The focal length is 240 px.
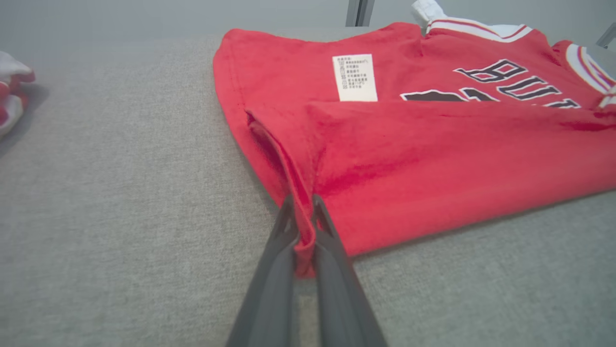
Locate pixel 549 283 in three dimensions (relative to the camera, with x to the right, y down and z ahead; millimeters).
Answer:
(117, 56, 109)

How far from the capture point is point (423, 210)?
4.58 inches

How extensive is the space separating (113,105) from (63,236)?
104mm

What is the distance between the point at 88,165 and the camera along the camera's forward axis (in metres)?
0.134

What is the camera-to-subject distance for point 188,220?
4.57 inches

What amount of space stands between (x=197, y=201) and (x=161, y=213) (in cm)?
1.8

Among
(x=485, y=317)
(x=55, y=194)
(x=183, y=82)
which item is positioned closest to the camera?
(x=485, y=317)

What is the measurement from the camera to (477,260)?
0.114m

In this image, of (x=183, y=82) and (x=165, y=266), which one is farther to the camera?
(x=183, y=82)

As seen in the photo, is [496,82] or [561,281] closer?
[561,281]

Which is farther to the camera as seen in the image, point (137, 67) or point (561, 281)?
point (137, 67)

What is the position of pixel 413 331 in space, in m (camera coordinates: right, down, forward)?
(0.043, 0.067, 0.095)

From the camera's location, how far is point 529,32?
270 mm

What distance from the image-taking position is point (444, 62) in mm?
224

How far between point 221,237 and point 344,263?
6.8 centimetres

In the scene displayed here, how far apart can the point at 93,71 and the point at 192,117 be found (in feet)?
0.446

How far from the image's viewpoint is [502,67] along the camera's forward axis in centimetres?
22.1

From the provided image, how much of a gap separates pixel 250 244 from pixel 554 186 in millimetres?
169

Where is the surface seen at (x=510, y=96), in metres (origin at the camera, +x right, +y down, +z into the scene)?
(0.167, -0.059, 0.190)

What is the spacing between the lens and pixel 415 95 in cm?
18.3

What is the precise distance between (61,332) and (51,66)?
26.4cm

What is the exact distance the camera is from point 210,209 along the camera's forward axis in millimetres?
120

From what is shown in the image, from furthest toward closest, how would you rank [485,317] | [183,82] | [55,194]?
[183,82]
[55,194]
[485,317]
